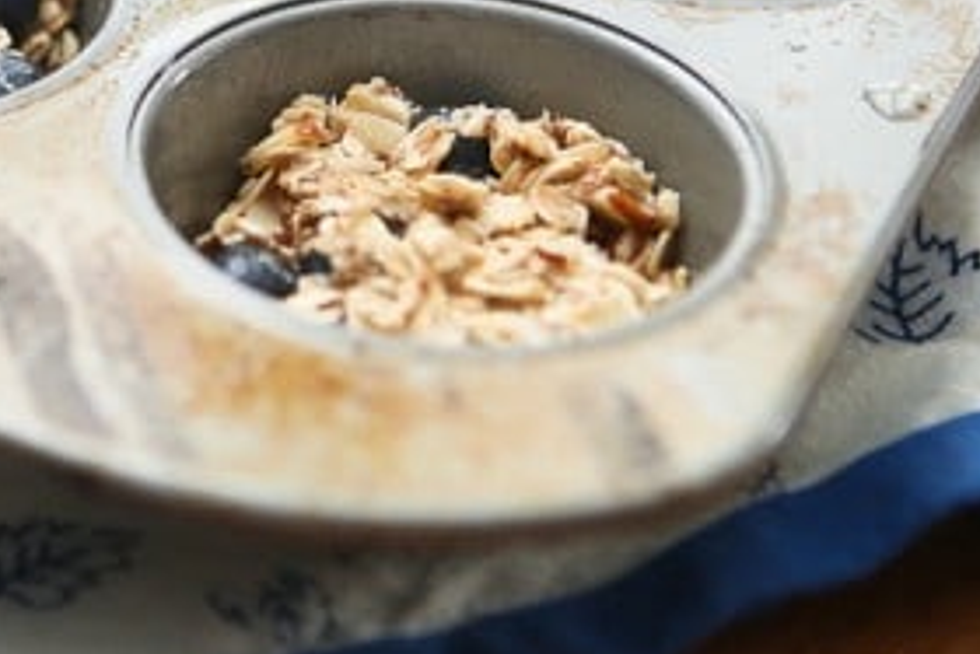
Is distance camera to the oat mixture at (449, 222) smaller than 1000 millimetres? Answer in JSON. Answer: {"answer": true}
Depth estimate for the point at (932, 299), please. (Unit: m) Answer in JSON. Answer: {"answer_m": 0.437}
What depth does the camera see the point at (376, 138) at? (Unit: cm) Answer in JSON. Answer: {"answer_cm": 44.4}
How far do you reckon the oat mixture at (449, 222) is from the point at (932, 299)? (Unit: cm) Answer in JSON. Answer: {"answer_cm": 5.6}
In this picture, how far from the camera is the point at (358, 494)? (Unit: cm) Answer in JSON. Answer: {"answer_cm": 37.5}
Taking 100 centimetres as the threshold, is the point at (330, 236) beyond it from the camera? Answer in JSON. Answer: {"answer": false}
